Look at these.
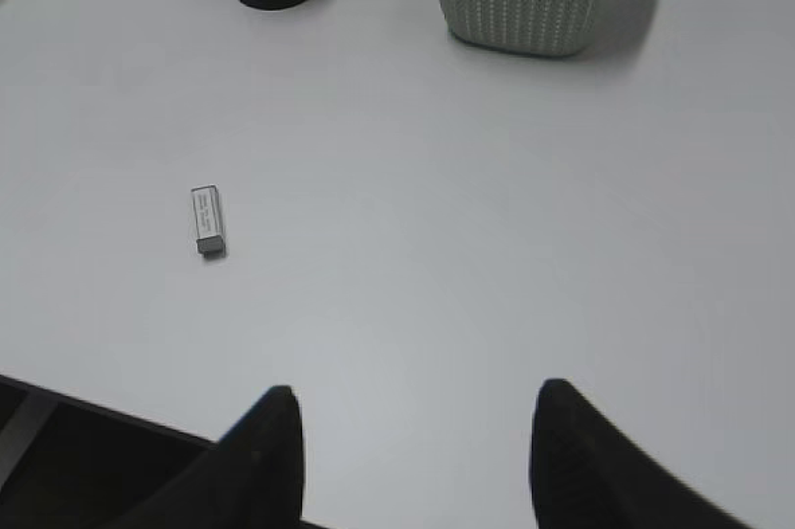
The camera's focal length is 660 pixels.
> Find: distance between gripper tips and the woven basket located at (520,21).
0.447 m
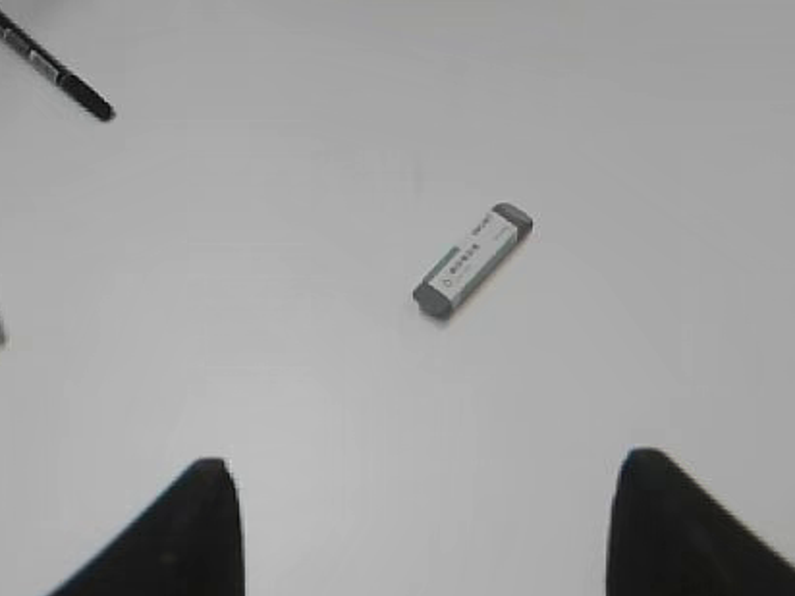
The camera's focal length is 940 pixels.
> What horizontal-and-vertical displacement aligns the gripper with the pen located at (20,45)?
left by 0.189 m; up by 0.009 m
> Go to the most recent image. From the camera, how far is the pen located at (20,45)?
0.457 m
